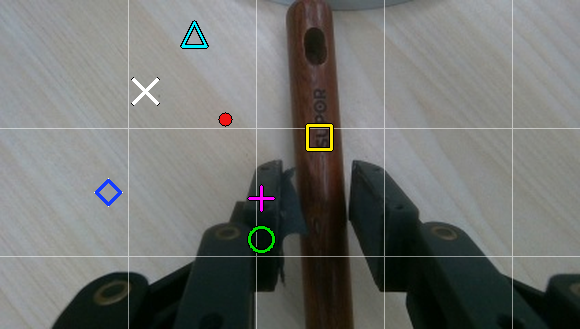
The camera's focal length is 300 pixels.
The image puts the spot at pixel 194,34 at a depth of 12.9 cm.
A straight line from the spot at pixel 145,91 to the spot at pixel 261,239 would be 9.2 cm long.
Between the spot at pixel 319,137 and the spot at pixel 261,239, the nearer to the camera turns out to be the spot at pixel 261,239.
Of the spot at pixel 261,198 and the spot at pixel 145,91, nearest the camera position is the spot at pixel 261,198.
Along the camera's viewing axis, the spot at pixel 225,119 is 12.7 cm out.
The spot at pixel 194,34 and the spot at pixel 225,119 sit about 4.0 cm from each other.
